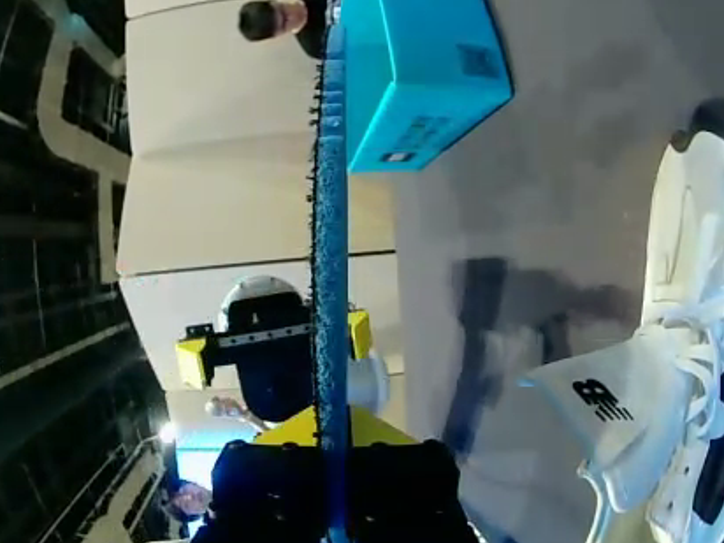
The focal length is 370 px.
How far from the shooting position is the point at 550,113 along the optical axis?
305 millimetres

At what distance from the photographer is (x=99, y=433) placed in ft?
15.592

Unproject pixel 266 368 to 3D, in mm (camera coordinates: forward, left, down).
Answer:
(286, 77, 79)

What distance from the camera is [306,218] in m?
1.674

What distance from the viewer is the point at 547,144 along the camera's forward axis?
32.3 cm

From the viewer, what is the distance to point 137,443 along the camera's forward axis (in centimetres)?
573.5

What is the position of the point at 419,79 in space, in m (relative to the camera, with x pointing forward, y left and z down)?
(0.337, -0.060, -0.193)

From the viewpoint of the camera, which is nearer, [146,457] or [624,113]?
[624,113]

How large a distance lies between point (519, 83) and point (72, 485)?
704.3 cm

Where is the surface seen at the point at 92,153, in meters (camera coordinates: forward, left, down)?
(4.600, 4.331, -1.930)

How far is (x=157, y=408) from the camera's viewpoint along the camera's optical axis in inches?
253.42

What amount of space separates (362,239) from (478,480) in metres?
1.293

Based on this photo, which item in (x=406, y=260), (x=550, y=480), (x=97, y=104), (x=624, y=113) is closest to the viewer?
(x=624, y=113)

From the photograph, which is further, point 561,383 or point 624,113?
point 624,113

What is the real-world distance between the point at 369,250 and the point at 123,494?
722.2 centimetres

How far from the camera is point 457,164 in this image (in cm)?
53.2

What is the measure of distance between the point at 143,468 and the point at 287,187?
23.756 feet

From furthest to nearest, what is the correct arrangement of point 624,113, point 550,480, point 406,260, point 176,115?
1. point 176,115
2. point 406,260
3. point 550,480
4. point 624,113

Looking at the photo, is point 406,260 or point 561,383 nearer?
point 561,383

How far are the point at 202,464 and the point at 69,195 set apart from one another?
15.991 feet

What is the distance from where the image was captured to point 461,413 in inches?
23.26

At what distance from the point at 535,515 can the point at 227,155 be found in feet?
6.059

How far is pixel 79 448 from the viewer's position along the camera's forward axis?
4.227 metres
